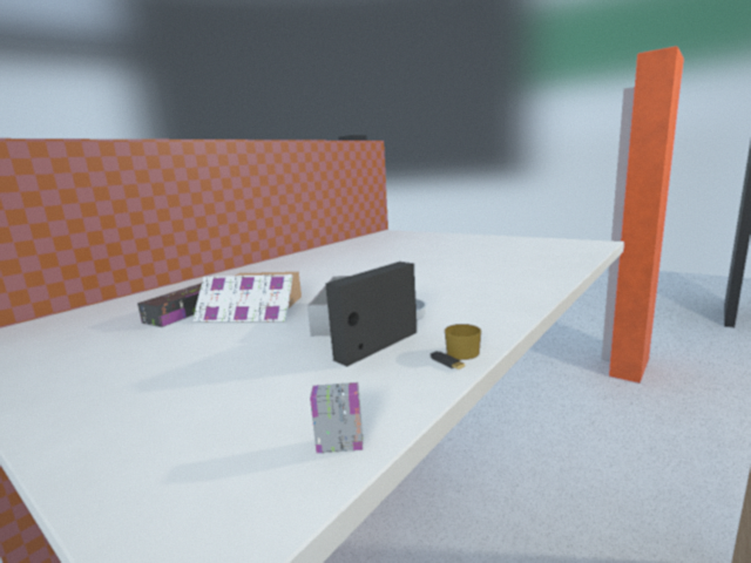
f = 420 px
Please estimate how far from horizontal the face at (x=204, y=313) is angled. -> approx. 50°
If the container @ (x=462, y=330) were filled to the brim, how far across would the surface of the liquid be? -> approx. 4.5 centimetres
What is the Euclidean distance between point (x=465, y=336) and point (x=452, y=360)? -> approx. 6.3 centimetres
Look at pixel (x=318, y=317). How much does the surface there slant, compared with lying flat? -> approx. 90°
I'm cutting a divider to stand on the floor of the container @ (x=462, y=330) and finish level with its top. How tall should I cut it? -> approx. 2.8 centimetres
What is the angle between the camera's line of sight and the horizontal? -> approx. 15°
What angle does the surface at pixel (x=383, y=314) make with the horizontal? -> approx. 90°
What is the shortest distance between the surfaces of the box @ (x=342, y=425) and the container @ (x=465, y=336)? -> approx. 18.8 centimetres
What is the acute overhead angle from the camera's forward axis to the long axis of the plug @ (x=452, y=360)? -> approx. 34°
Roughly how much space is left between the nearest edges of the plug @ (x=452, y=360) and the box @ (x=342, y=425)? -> approx. 16.2 centimetres
